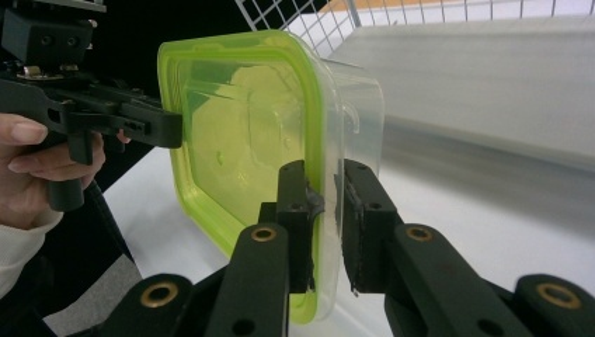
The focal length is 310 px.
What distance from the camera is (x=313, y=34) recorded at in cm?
49.6

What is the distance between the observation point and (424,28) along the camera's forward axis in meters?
0.359

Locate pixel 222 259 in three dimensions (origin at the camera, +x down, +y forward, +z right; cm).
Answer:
(8.6, 29.0, -7.1)

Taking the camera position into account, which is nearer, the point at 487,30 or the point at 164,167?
the point at 487,30

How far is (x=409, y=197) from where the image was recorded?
244mm

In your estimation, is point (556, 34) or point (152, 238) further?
point (152, 238)

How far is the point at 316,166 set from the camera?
0.304ft

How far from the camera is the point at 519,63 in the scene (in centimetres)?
26.1

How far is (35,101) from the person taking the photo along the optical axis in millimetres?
191

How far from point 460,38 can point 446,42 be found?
0.013m

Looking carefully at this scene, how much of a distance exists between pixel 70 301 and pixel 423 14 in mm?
1504

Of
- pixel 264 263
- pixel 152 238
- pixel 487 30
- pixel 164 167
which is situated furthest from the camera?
pixel 164 167

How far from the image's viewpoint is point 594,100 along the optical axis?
212 millimetres

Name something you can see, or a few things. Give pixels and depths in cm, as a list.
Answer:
- green-lidded container [246, 132]: 17.9 cm

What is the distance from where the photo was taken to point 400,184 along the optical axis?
25.5 centimetres

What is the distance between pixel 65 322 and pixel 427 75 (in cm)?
167.3

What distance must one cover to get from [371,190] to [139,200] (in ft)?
1.373

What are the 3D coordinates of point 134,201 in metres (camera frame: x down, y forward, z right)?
(0.047, 0.430, -0.231)
